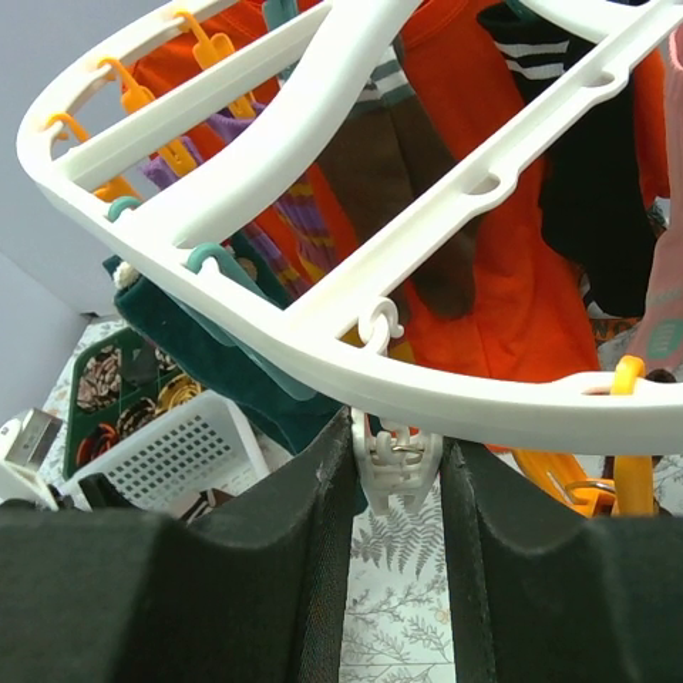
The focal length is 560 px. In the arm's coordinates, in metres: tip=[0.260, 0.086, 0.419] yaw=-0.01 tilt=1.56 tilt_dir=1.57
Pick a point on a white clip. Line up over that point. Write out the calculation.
White clip: at (399, 456)
Spot straight below the gripper: (399, 420)
Gap right in the picture ≈ 0.005 m
Gap up in the picture ≈ -0.019 m
Picture right, in the arm's axes = (cos(yaw), sin(yaw)) = (cos(-0.01), sin(-0.01)) = (1.000, -0.010)
Picture up, in the arm's axes = (-sin(yaw), cos(yaw)) = (0.010, 1.000)
Move = gap right × picture right + gap up × picture up = 0.005 × (1.000, -0.010) + (-0.019) × (0.010, 1.000) = (0.005, -0.019) m
Goal = tip + move = (0.260, 0.086) + (0.005, -0.019) = (0.265, 0.067) m
Length of the move = √(0.005² + (-0.019)²) = 0.01965 m
Lined up before moving (within 0.02 m)? 0.01965 < 0.02, so yes
